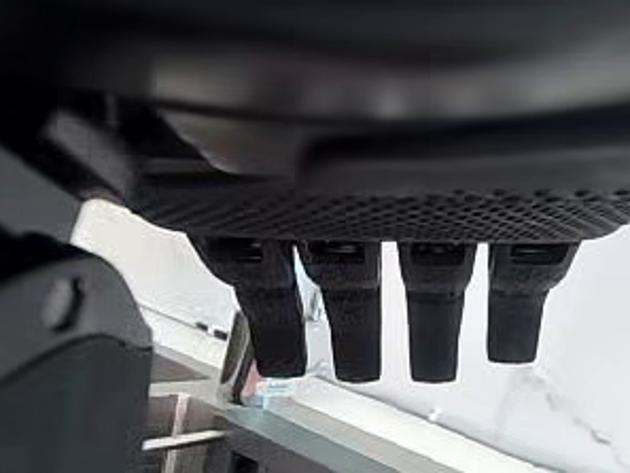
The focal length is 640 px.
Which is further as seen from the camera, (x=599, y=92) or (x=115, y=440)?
(x=115, y=440)

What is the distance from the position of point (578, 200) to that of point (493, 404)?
47.0 cm

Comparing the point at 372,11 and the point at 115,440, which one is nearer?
the point at 372,11

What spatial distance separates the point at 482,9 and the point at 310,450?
404 mm

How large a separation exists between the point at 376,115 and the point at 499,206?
0.023 m

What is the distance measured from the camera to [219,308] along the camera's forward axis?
2.410ft

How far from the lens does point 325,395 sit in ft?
1.832

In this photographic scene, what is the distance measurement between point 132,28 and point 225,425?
433 millimetres

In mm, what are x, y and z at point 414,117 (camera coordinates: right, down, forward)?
(9, -11, 60)

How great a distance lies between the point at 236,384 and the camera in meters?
0.489

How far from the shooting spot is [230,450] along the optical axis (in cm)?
44.8

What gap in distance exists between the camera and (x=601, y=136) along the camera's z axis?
0.193ft

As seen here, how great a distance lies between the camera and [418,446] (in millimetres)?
474

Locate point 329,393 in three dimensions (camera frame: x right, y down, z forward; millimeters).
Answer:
(12, 142, 569)

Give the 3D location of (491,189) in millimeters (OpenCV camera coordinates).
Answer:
(20, -5, 71)

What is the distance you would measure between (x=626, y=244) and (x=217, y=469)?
330mm

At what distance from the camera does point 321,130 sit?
6.3 centimetres

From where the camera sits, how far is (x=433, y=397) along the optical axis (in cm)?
54.3

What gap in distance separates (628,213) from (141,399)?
0.065m

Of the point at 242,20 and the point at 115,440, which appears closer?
the point at 242,20

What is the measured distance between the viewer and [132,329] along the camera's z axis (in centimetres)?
8.0
